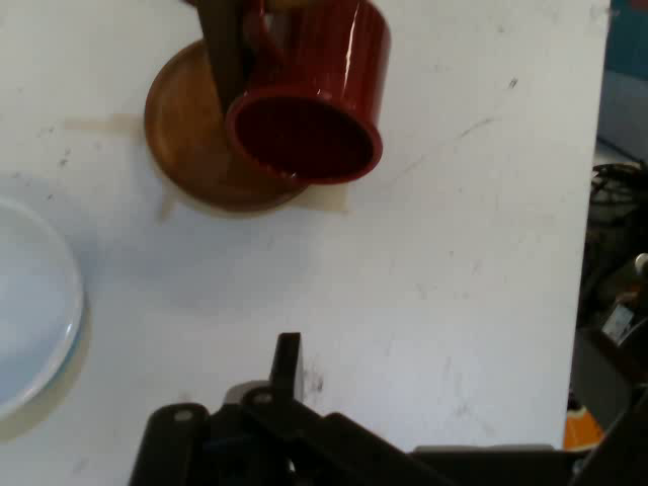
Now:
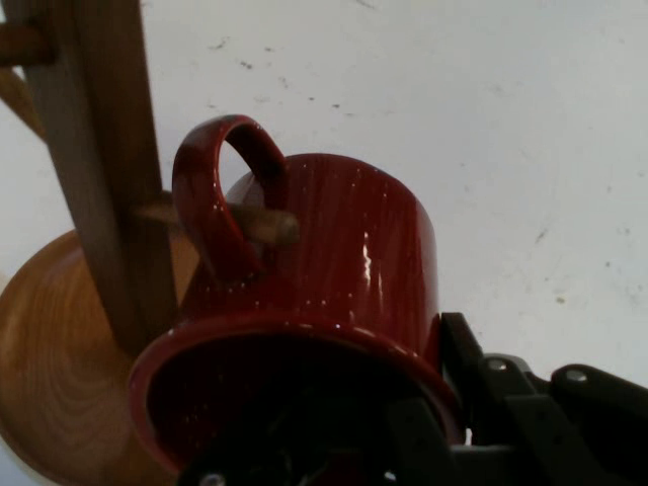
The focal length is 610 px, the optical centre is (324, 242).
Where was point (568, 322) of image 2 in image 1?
[508, 45]
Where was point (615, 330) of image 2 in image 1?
[541, 42]
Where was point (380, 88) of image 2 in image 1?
out of view
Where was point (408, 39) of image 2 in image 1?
out of view
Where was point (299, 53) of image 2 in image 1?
out of view
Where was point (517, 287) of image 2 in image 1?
[469, 29]
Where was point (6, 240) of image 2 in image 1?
[114, 87]
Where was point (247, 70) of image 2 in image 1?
out of view
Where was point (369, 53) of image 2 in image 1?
out of view
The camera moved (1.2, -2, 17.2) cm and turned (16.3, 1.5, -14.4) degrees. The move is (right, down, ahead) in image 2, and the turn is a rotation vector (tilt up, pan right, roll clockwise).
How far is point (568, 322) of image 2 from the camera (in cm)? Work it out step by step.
Match in image 1: (508, 45)
Lens distortion: small
Corrected for the turn = (508, 45) rotated by (-16.3, -1.5, 14.4) degrees = (504, 271)
Shift in x = 504 - 568 = -64 px
Pixels from centre = 504 - 324 = 180 px
Depth = (focal length * move right - pixels from centre * move ahead) / shift = (610 * 1.2 - 180 * 17.2) / (-64) = (732 - 3096) / (-64) = -2364 / (-64) = 36.9 cm
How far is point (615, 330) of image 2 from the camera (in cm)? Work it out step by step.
Match in image 1: (541, 42)
Lens distortion: small
Corrected for the turn = (541, 42) rotated by (-16.3, -1.5, 14.4) degrees = (535, 276)
Shift in x = 535 - 615 = -80 px
Pixels from centre = 535 - 324 = 211 px
Depth = (focal length * move right - pixels from centre * move ahead) / shift = (610 * 1.2 - 211 * 17.2) / (-80) = (732 - 3629.2) / (-80) = -2897.2 / (-80) = 36.2 cm
